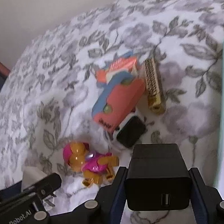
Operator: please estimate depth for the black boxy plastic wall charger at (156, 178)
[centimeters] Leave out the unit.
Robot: 9.0
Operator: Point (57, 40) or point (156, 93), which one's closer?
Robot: point (156, 93)
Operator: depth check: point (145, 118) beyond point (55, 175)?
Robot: Yes
